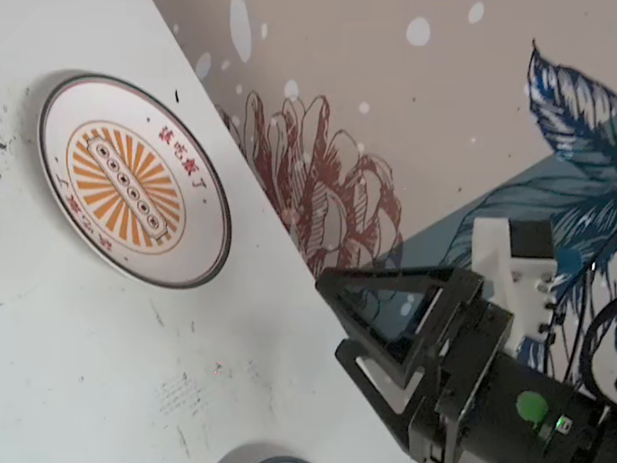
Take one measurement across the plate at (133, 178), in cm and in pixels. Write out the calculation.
True size ≈ 17.8 cm
Edge pixels: (58, 86), (211, 277)
Size in the image = √((211 - 58)² + (277 - 86)²) = 245 px
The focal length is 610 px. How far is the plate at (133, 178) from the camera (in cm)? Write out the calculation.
Distance = focal length × true size / size in the image = 610 × 17.8 / 245 = 44.3 cm
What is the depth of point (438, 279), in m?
0.32
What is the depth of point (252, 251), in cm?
55.6
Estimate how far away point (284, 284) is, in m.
0.56
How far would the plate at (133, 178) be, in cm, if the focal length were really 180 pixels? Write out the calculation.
Distance = focal length × true size / size in the image = 180 × 17.8 / 245 = 13.1 cm
